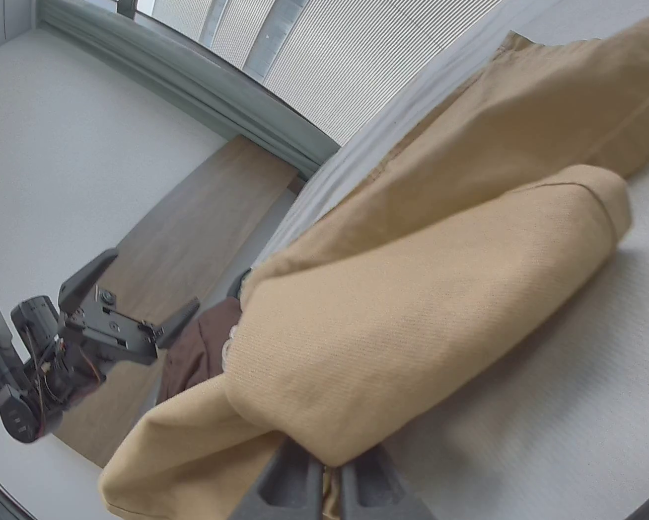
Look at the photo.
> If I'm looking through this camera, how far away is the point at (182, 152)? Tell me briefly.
It's roughly 1144 mm from the lens.
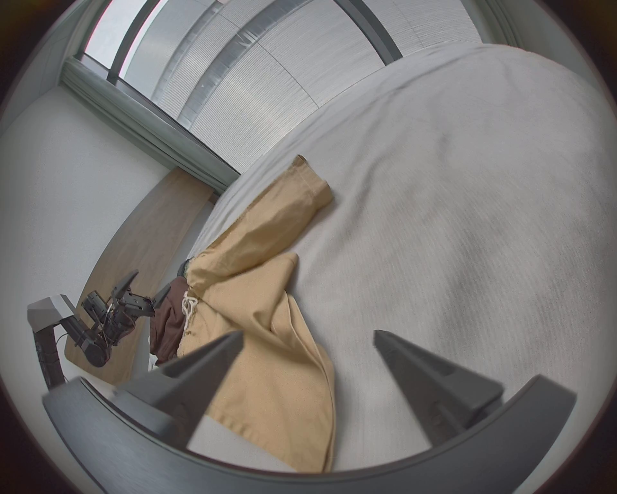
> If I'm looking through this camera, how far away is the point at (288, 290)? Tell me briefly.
It's roughly 179 mm from the lens.
